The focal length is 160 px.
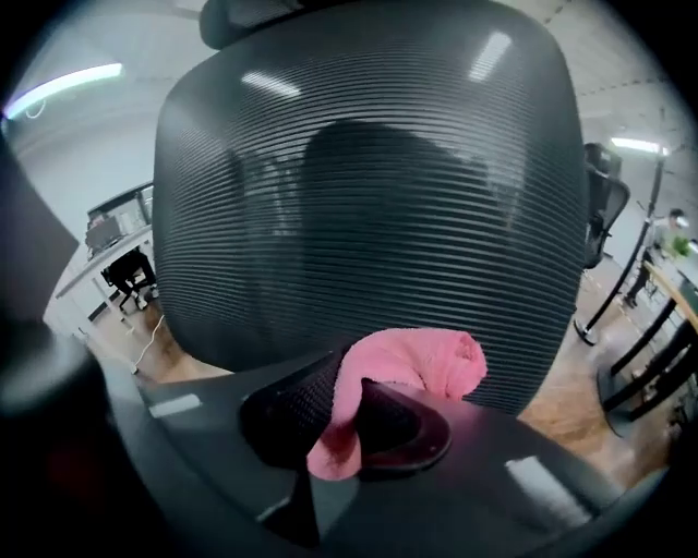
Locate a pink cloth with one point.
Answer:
(420, 365)

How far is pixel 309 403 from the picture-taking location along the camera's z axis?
0.068m
